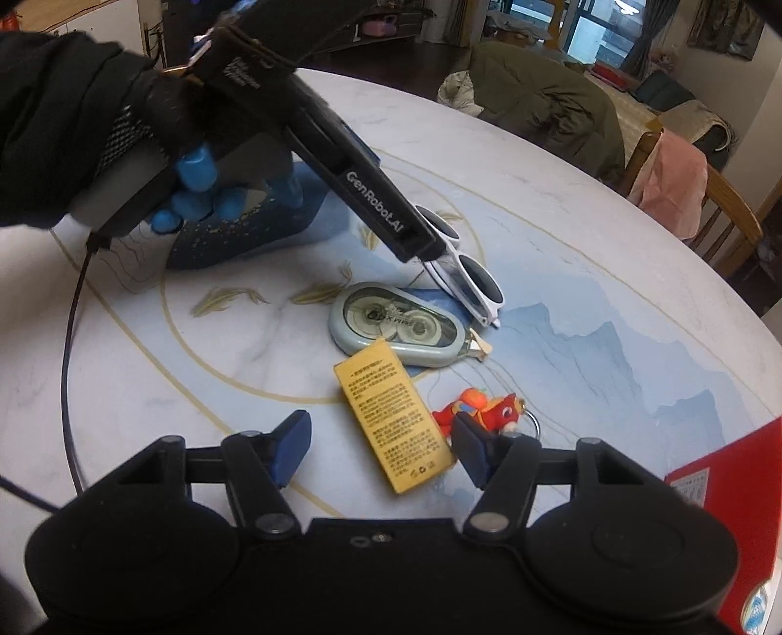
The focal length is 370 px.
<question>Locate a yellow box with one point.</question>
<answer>(x=394, y=420)</answer>
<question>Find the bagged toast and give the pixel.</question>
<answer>not in view</answer>
